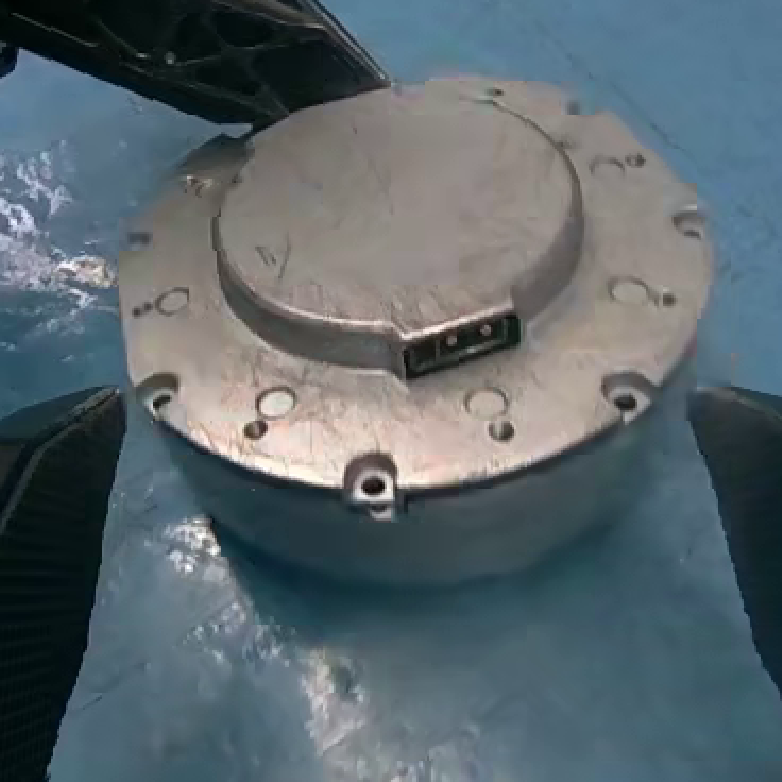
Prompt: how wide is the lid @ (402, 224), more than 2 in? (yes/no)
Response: Yes.

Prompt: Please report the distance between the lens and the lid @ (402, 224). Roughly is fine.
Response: 12 cm.

